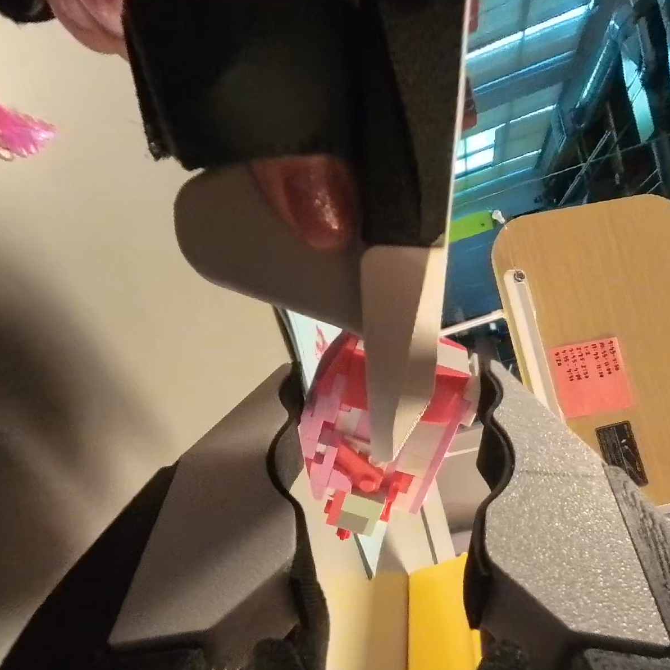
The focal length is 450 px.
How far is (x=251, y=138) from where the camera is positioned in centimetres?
8.4

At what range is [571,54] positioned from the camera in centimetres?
502.3

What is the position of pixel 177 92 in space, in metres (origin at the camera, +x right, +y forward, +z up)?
(-0.024, 0.085, 0.037)

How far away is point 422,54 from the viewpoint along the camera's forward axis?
0.225 ft

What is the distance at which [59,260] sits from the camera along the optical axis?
143 mm

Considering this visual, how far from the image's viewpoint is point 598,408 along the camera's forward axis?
445 mm

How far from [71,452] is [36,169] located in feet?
0.26

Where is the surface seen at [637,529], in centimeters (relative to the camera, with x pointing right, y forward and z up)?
(5.2, 6.7, -3.4)

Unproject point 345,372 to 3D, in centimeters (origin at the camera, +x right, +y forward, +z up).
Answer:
(0.4, 12.1, -1.2)

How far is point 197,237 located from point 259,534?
0.07 meters

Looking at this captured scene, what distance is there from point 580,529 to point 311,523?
183 mm

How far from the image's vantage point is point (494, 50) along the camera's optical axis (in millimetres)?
4907

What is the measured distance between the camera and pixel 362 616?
0.827 ft

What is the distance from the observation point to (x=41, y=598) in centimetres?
10.1

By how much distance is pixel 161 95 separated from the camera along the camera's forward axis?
0.09 meters
